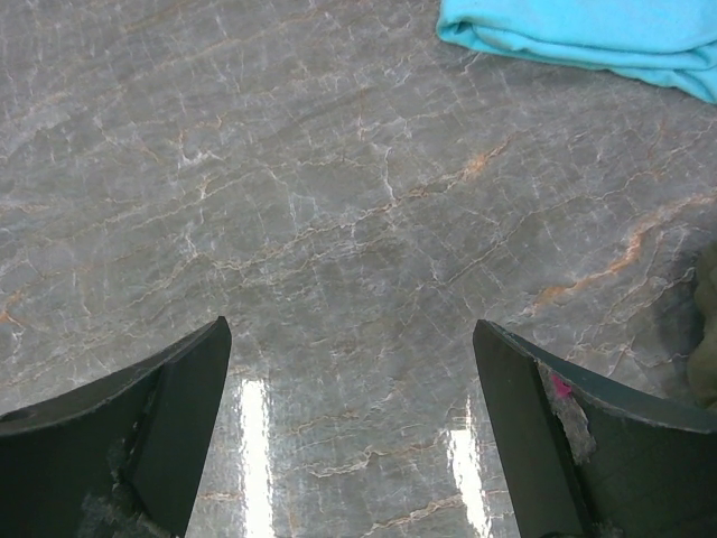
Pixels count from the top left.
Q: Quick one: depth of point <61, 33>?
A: Around 367 mm
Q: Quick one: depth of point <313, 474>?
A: Around 271 mm
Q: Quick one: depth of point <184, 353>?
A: Around 112 mm
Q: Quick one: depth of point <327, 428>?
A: Around 276 mm
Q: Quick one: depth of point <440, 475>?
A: Around 263 mm
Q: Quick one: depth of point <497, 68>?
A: Around 312 mm
